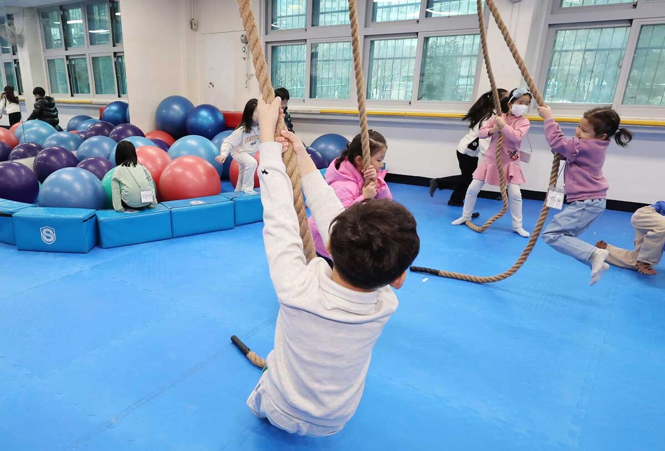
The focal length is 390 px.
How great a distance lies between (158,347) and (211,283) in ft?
2.41

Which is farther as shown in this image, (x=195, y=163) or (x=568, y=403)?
(x=195, y=163)

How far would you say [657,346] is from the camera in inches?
83.7

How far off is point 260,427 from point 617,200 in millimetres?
5273

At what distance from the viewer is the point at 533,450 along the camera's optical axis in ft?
4.70

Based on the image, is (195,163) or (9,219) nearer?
(9,219)

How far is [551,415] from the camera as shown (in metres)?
1.61

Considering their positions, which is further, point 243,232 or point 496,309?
point 243,232

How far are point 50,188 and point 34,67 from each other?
732 cm

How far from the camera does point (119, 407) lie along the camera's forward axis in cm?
154

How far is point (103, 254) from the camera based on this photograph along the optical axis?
3053 millimetres

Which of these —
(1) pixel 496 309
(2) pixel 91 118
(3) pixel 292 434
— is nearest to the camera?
(3) pixel 292 434

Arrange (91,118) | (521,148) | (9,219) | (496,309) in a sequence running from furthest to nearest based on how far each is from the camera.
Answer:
(91,118)
(521,148)
(9,219)
(496,309)

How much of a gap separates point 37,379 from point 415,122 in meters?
5.26

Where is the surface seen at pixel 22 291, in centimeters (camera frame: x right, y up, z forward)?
(-190, -40, 241)

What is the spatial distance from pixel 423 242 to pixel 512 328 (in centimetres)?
146

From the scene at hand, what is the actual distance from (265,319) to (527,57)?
483 cm

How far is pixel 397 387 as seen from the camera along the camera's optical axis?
1.73 m

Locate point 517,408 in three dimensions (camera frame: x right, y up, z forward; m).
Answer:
(0.77, -0.76, 1.64)

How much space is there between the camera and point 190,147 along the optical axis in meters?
4.74

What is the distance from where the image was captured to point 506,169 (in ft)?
12.9

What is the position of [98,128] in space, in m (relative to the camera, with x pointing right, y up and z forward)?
(-3.52, 1.47, 5.91)

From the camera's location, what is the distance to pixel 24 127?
221 inches
